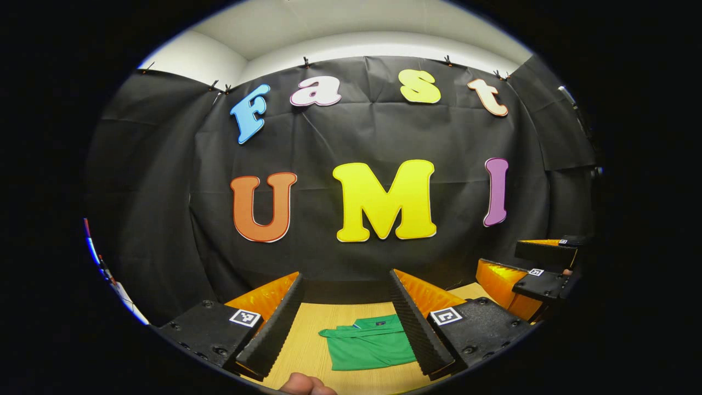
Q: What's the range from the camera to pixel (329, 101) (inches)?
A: That's 23.5 inches.
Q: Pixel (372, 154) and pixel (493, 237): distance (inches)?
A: Estimated: 22.7 inches.
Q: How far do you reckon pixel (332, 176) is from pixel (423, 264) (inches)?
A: It comes to 18.7 inches.
